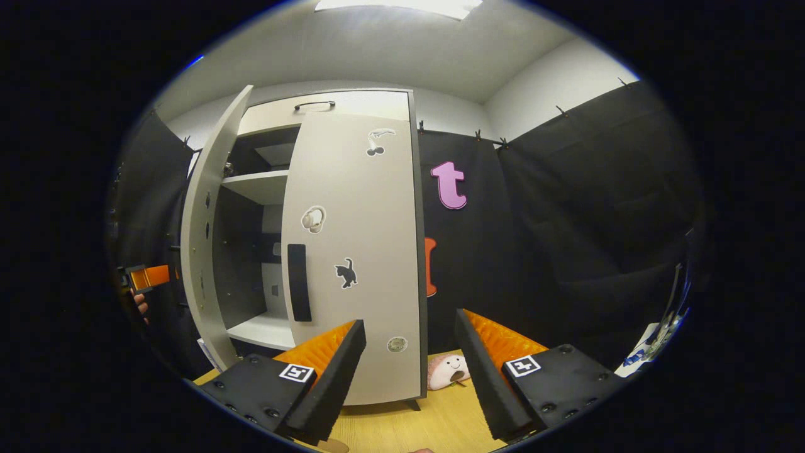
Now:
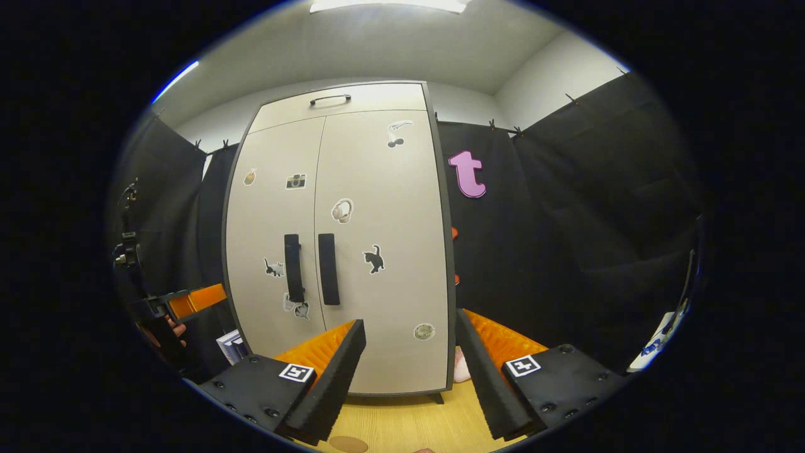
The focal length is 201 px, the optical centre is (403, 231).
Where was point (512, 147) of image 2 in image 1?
[496, 159]
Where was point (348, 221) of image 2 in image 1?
[319, 231]
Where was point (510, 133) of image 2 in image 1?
[496, 144]
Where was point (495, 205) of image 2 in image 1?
[475, 217]
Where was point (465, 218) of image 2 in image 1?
[444, 229]
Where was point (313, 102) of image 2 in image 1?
[297, 107]
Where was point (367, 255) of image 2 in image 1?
[339, 269]
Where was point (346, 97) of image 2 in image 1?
[330, 103]
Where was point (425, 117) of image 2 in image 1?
[407, 126]
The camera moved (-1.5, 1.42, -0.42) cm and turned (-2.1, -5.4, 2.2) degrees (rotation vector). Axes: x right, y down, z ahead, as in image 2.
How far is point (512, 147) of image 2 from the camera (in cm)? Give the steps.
In image 1: (496, 159)
Lens distortion: too large to triangulate
Estimated depth ≈ 118.9 cm
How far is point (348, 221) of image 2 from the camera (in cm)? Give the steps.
In image 1: (319, 231)
Lens distortion: small
Corrected for the turn = (319, 231) rotated by (2.1, 5.4, -2.2) degrees = (340, 227)
Disparity in x = 340 − 348 = -8 px, too small to triangulate
Estimated depth ≈ 40.3 cm
